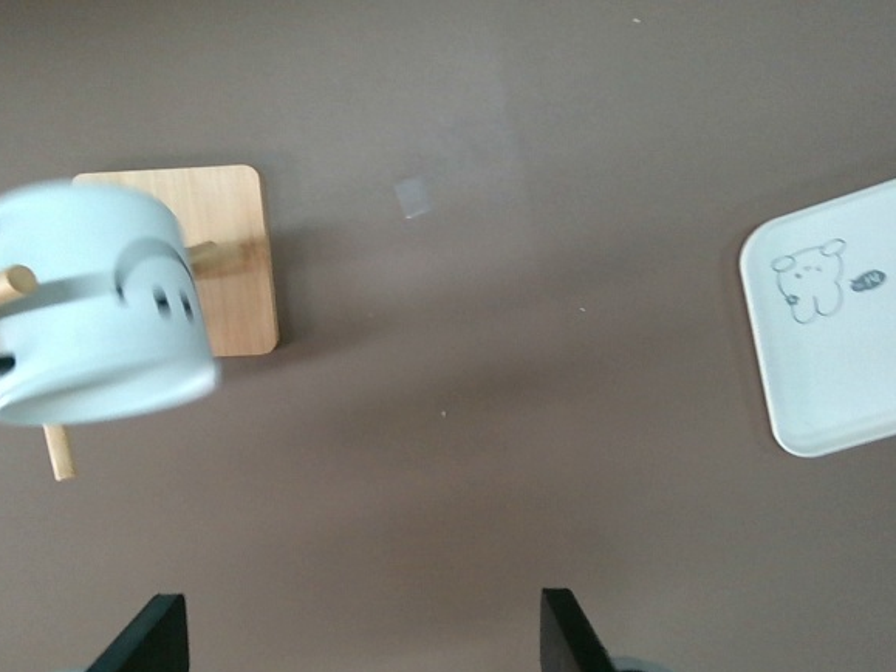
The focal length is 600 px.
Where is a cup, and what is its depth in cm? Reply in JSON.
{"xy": [107, 341], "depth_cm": 21.3}
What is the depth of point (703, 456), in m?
0.552
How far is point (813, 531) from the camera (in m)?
0.567
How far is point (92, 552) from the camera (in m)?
0.602
